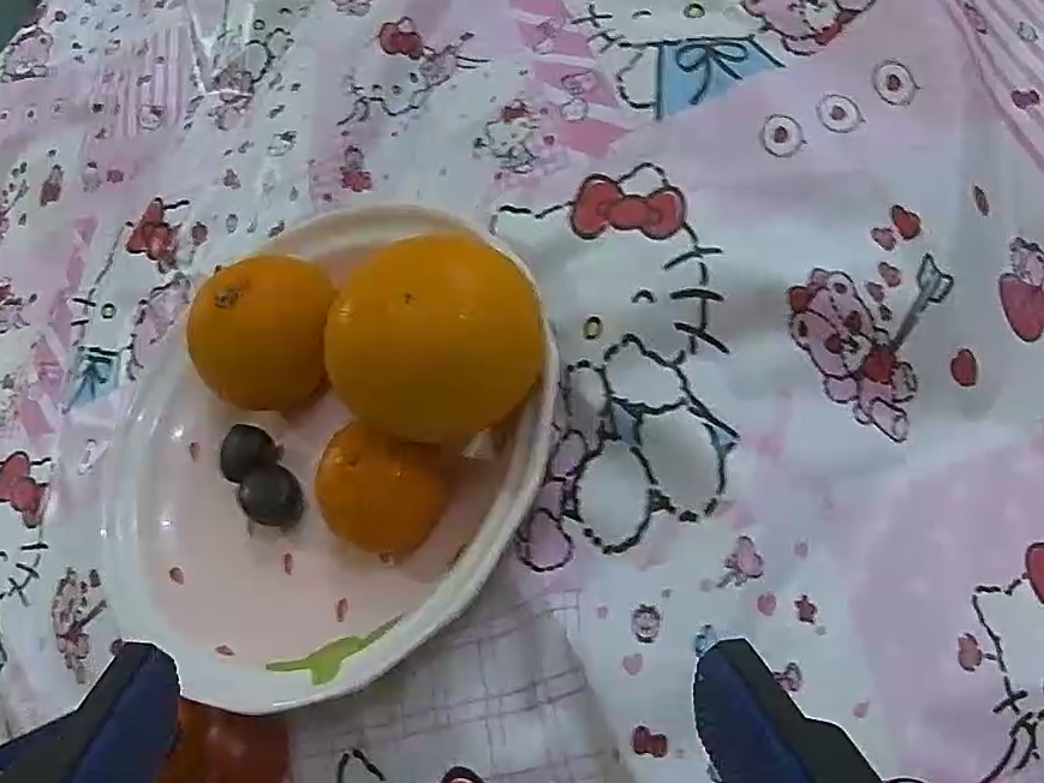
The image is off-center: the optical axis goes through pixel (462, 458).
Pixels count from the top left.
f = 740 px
<question>What is the position of the tangerine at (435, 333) expressed in the camera frame? Axes: x right, y up, z backward. Answer in mm.</question>
<answer>0, 32, -195</answer>
